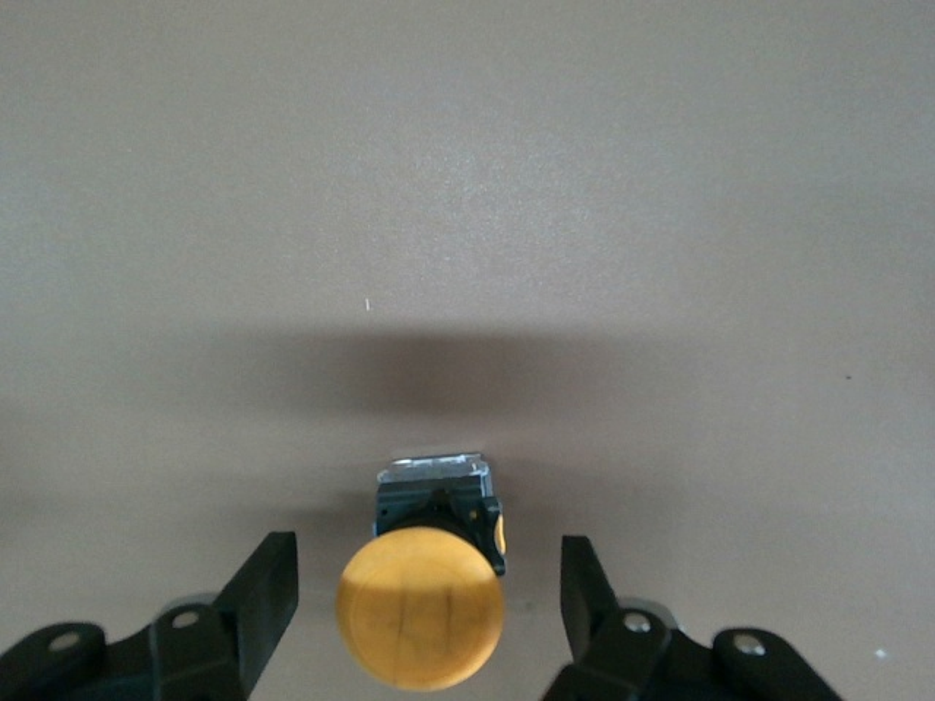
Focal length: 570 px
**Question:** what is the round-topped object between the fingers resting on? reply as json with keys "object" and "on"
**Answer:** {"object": "round-topped object", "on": "plain grey surface"}

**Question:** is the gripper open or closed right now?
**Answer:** the gripper is open.

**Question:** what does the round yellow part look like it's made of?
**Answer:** it looks like it's made of plastic.

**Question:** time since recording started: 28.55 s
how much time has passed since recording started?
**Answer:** 28.55 s have passed since recording started.

**Question:** Camera-to-yellow button at (421, 608) range?
**Answer:** 12.5 cm

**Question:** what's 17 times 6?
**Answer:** it's 102

